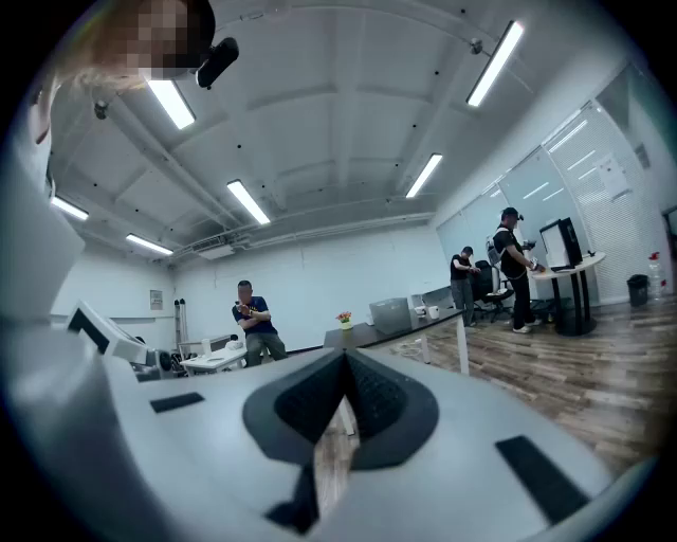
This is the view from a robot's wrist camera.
camera-to-point at column 221, row 270 distance:
3.77m.
the cups located at column 432, row 311 observed depth:
1.18m.
the point at column 270, row 247 z distance from camera:
4.00m.
the point at column 442, row 283 camera range:
4.10m.
true distance the cups located at column 432, row 311 to the point at column 217, row 281:
5.01m.
the point at column 335, row 263 → the point at column 304, row 341 length:
2.12m.
spatial distance the point at column 270, row 247 to the point at column 442, row 283:
4.88m.
the point at column 417, row 274–the point at column 221, row 270 distance:
5.45m.
